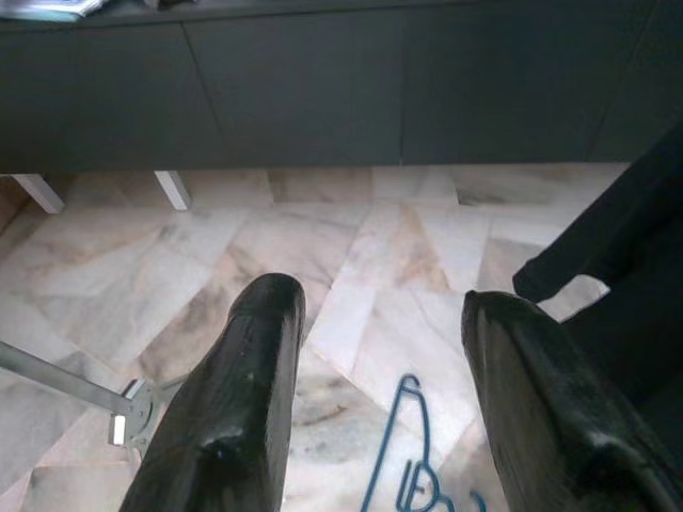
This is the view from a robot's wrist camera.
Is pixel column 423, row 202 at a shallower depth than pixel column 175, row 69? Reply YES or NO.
NO

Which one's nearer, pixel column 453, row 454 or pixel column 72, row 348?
pixel column 453, row 454

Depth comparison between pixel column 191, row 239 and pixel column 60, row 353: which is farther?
pixel column 191, row 239

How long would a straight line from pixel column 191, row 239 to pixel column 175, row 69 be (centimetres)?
48.5 cm

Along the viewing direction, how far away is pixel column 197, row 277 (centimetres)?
110.0 cm

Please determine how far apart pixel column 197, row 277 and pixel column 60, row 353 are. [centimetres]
34.8 cm

